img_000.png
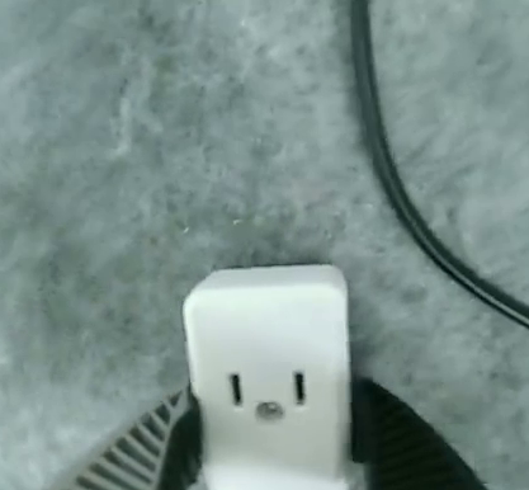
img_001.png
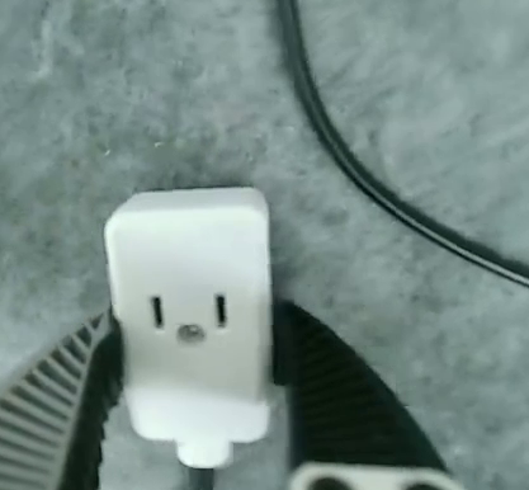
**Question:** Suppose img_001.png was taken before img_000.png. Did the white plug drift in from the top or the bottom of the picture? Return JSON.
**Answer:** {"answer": "the top"}

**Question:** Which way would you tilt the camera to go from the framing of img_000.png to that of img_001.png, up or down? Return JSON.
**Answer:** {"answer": "down"}

